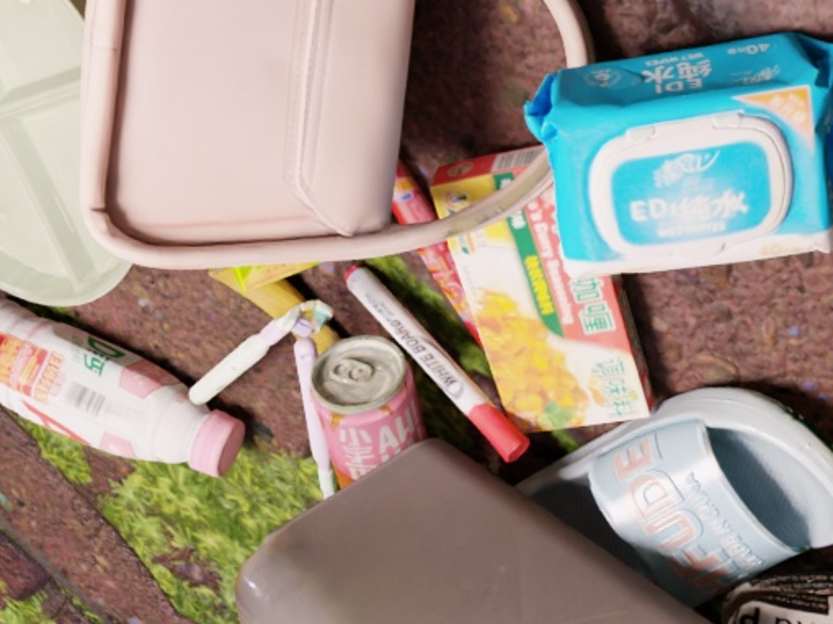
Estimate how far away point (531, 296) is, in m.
0.76
